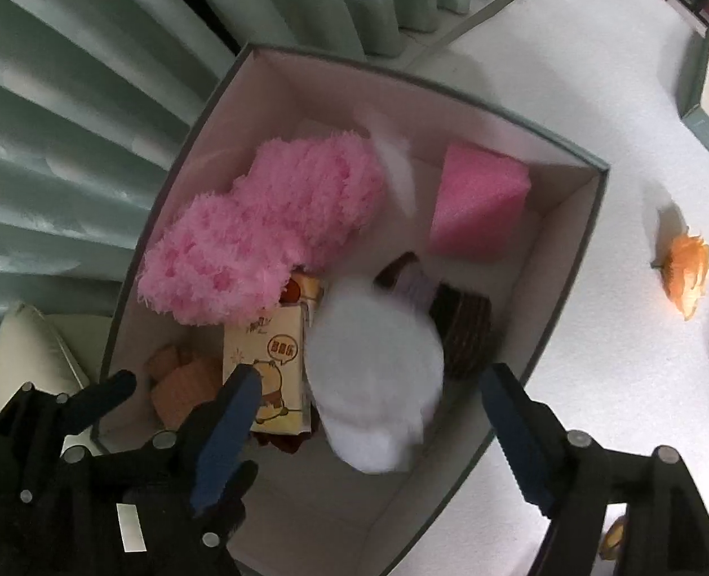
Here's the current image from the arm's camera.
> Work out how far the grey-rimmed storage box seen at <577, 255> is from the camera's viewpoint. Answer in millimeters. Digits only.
119
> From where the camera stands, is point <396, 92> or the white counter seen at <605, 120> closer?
point <396, 92>
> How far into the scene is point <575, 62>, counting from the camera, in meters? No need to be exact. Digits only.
0.20
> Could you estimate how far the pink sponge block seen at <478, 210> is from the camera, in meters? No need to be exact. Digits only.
0.17
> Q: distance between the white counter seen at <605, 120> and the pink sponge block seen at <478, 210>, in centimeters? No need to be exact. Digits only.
16
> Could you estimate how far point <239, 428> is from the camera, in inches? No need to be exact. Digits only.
4
